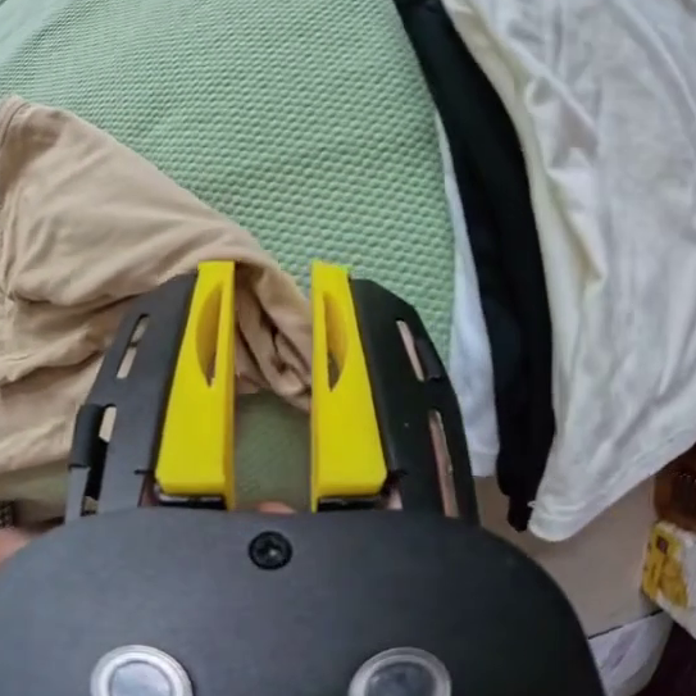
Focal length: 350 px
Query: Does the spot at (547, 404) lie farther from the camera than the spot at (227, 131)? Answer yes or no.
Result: No.
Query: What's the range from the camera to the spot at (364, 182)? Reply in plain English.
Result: Measured from the camera, the spot at (364, 182) is 20.9cm away.
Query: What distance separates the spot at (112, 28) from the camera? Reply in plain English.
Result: Seen from the camera, the spot at (112, 28) lies at a depth of 20.0cm.
